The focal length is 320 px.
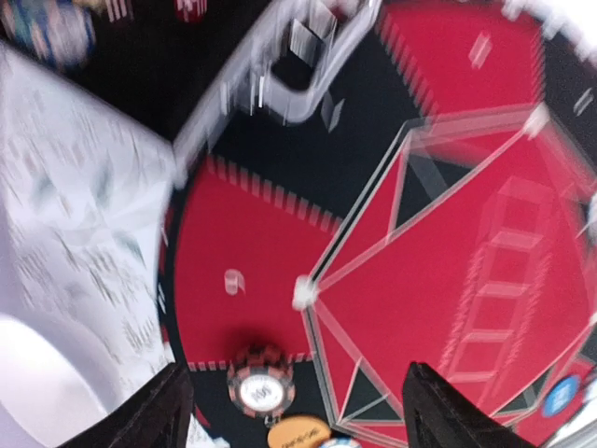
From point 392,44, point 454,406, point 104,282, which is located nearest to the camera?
point 454,406

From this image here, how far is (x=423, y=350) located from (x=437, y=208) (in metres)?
0.101

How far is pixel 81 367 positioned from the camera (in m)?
0.140

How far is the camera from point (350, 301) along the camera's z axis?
7.69 inches

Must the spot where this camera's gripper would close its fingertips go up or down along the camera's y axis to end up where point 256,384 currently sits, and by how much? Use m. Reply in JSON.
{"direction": "down", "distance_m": 0.048}

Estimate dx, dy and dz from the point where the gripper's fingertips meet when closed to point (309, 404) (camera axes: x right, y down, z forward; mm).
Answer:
(9, 83, 113)

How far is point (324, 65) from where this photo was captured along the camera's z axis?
0.172m

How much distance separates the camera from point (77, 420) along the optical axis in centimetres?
17.0

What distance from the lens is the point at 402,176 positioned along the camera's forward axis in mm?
185

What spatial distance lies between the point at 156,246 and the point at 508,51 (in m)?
0.283

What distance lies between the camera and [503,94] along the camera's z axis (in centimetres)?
17.7

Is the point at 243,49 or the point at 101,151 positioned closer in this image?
the point at 243,49

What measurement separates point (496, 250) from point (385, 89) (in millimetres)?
133

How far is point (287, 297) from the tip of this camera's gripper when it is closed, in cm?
10.2

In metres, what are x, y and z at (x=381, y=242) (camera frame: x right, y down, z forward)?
(0.052, 0.014, 0.190)

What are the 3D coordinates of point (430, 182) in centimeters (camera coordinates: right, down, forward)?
(8.4, -2.3, 18.6)

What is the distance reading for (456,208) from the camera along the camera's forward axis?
188 millimetres

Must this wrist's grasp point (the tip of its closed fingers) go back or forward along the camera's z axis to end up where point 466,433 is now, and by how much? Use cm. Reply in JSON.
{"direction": "back", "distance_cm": 4.1}

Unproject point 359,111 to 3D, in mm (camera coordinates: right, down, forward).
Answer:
(38, -65, 180)

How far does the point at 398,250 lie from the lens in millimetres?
191

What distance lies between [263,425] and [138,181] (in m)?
0.199

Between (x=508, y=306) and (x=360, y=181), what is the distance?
0.152m

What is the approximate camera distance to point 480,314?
0.650ft

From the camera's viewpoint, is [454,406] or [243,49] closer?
[454,406]

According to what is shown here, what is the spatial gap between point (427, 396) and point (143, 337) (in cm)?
19.8

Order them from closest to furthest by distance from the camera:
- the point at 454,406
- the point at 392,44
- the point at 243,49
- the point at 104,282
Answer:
1. the point at 454,406
2. the point at 243,49
3. the point at 392,44
4. the point at 104,282
